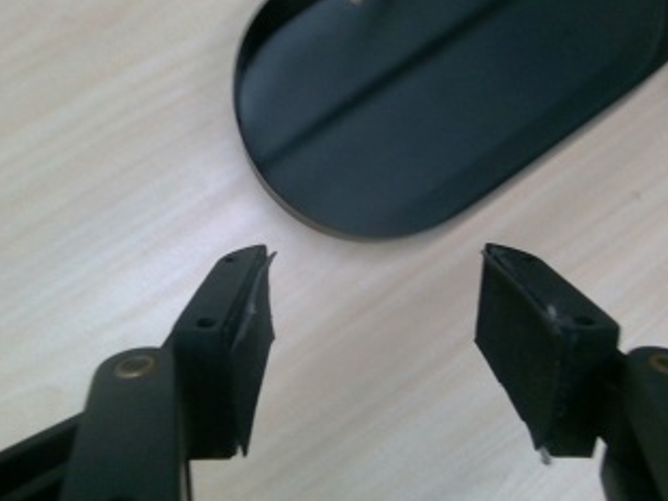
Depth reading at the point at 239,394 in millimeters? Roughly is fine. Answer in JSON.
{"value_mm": 77}
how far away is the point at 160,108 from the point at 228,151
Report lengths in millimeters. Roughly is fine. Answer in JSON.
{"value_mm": 45}
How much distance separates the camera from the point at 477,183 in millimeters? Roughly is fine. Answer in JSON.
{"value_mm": 274}
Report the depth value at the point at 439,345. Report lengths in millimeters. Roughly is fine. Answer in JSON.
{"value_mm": 263}
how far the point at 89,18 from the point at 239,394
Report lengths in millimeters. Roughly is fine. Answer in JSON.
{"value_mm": 266}
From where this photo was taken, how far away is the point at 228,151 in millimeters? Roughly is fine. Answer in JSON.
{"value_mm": 260}
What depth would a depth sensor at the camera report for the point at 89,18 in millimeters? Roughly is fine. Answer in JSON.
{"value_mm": 258}
